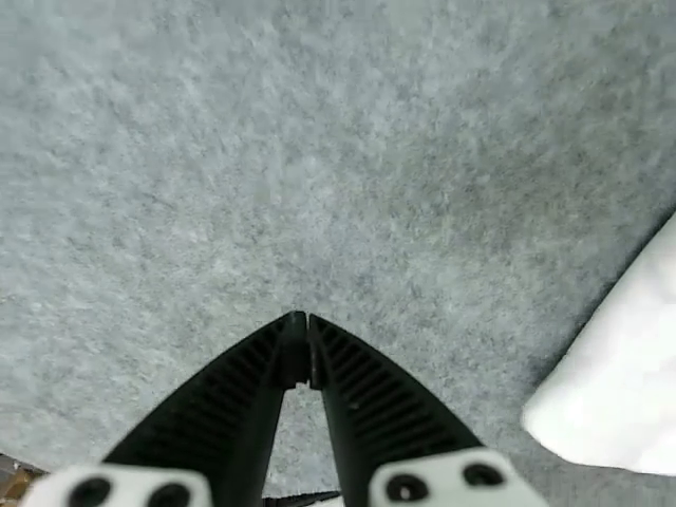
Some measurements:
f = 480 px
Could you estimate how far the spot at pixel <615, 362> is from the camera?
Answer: approx. 21.9 centimeters
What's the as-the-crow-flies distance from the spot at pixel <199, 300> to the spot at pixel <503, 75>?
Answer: approx. 14.7 centimeters
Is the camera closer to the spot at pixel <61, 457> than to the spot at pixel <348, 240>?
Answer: no
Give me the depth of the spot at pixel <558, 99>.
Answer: approx. 16.8 centimeters
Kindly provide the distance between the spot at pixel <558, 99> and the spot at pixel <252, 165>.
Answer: approx. 11.1 centimeters
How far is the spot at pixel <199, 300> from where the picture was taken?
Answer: approx. 20.6 centimeters
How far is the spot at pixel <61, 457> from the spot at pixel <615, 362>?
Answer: approx. 27.6 centimeters
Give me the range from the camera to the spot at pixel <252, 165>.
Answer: approx. 17.9 centimeters
